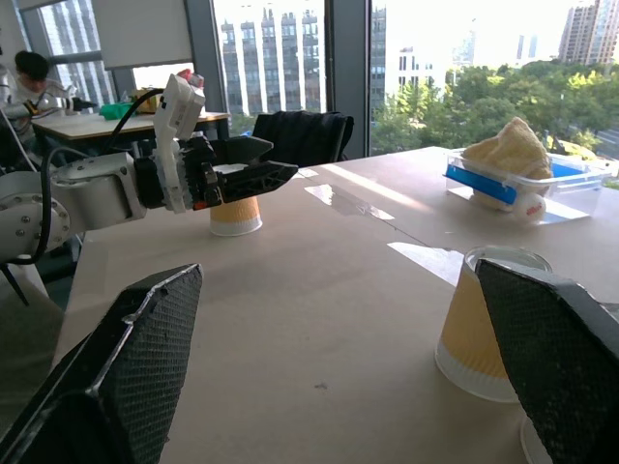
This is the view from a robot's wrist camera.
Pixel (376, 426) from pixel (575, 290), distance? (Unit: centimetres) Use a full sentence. Measured point to point, pixel (376, 426) and pixel (575, 290) are 19.2 cm apart.
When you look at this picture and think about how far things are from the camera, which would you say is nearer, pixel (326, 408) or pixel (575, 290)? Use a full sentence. In the depth comparison of pixel (326, 408) and pixel (575, 290), the closer one is pixel (575, 290).
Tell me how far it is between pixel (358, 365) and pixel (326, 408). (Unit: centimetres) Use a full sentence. Measured point to point, pixel (358, 365) and pixel (326, 408) are 4.4 cm apart.
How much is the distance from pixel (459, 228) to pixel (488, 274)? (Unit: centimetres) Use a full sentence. Between pixel (459, 228) and pixel (488, 274), the distance is 42.1 cm.
